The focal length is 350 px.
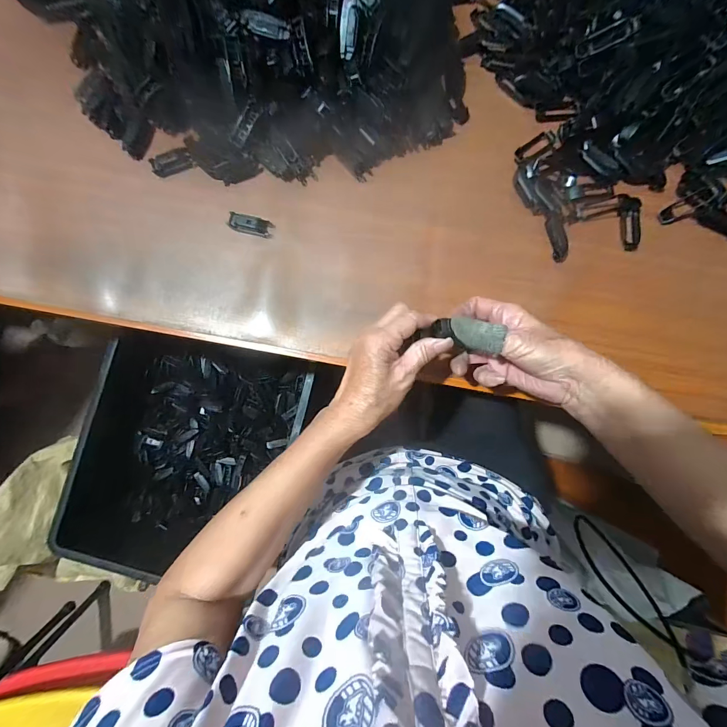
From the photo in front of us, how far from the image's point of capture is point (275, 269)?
409 millimetres

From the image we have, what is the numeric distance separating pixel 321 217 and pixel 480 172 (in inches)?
7.72

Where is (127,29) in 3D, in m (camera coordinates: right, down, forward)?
(-0.276, -0.390, 0.406)

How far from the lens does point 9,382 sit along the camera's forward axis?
1085 millimetres

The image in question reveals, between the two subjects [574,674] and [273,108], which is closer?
[574,674]

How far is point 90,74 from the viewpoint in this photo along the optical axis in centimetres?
43.9

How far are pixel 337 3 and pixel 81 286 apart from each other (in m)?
0.416

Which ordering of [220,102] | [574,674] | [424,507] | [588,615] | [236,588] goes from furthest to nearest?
[220,102], [424,507], [236,588], [588,615], [574,674]

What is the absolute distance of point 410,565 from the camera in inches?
11.36

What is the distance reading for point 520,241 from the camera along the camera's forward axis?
40.3 centimetres

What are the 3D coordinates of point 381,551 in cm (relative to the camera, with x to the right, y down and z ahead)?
(1.6, 16.2, 29.9)

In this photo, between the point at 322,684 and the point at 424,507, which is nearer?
the point at 322,684

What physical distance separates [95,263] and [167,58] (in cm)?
24.6

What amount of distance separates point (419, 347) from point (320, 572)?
0.689 feet

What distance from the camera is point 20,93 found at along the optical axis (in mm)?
449

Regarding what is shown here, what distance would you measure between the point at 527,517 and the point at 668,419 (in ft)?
0.727

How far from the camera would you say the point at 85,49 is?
1.457 feet

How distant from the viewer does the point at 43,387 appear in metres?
1.166

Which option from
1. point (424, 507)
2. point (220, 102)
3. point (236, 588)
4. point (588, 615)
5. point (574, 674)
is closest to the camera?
point (574, 674)

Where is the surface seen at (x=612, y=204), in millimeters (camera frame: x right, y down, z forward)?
(280, -178, 391)

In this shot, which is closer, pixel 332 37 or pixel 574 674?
pixel 574 674

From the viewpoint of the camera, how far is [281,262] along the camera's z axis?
1.342 ft

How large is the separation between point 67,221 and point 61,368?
1058 mm
